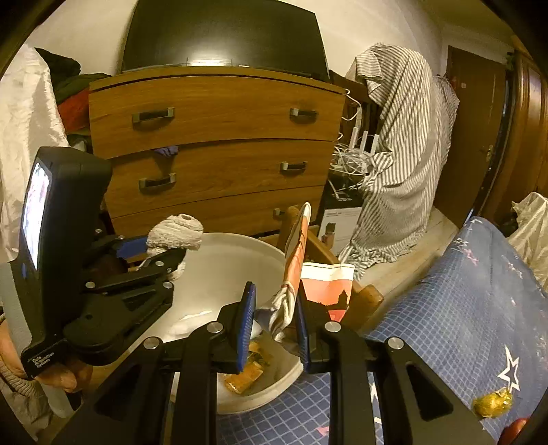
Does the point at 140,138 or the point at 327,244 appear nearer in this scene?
the point at 140,138

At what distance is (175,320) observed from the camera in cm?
32.4

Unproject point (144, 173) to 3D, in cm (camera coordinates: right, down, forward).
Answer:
(-33.4, -15.7, 46.0)

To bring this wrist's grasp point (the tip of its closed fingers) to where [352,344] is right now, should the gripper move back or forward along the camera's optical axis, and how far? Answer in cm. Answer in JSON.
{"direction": "back", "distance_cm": 6.5}

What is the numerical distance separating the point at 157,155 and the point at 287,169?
407 mm

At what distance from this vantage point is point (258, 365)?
0.309m

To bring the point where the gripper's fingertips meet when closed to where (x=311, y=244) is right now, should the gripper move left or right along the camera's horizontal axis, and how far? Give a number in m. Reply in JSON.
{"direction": "right", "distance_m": 0.066}

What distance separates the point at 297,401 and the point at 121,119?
602 mm

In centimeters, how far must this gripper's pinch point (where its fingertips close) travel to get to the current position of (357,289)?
19.7

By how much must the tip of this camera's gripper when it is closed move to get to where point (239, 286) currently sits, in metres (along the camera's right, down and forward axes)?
(-0.061, 0.059, 0.240)

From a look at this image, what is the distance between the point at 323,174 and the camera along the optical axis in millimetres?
773

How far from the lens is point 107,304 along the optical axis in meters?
0.087

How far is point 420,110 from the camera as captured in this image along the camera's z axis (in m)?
0.826

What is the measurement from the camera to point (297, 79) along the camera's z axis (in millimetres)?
487

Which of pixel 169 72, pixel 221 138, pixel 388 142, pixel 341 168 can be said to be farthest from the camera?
pixel 388 142

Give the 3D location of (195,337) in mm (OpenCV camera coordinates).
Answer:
(-29, 39, 69)

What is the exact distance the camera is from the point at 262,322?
0.336 feet

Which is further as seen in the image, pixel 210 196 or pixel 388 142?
pixel 388 142

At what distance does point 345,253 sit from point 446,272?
708mm

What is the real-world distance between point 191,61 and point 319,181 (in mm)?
648

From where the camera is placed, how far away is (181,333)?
0.310m

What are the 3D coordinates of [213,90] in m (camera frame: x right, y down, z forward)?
(-0.145, -0.350, 0.413)

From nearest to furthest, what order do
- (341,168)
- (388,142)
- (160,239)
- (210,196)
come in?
(160,239) < (210,196) < (341,168) < (388,142)

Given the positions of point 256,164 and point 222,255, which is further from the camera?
point 256,164

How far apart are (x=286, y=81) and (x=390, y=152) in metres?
0.755

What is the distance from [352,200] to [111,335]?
0.968 meters

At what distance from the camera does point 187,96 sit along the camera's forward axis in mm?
392
